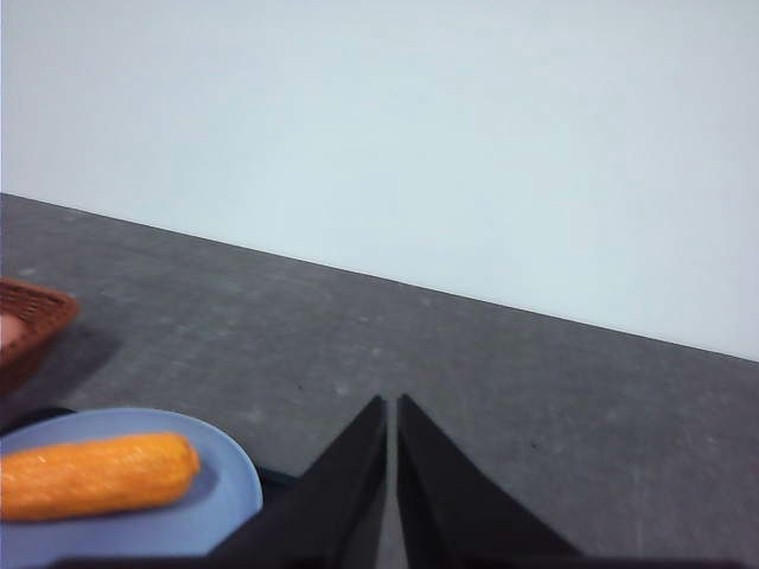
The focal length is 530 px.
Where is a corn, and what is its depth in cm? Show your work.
Pixel: (135, 471)
Edges: (93, 441), (102, 513)
Apparent span = sqrt((102 - 93)^2 + (513 - 441)^2) = 73 px
Physical span ≈ 4.5 cm
Depth = focal length * physical span / apparent span = 530 * 4.5 / 73 = 32.7 cm
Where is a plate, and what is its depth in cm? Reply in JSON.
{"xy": [225, 494], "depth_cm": 37.6}
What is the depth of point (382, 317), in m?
0.660
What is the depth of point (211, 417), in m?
0.455
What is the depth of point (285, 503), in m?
0.077
